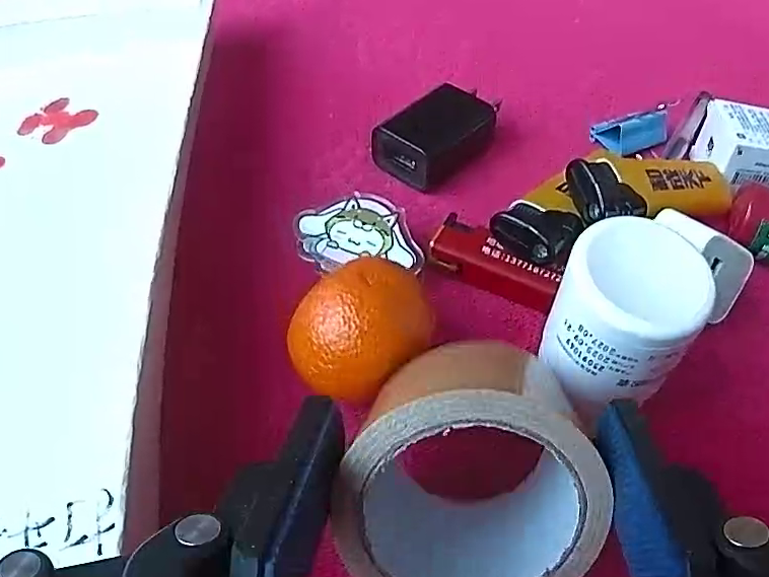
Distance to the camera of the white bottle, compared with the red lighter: closer.
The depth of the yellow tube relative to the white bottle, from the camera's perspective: farther.
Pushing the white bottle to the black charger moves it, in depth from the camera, farther
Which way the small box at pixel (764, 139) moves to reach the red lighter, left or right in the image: left.
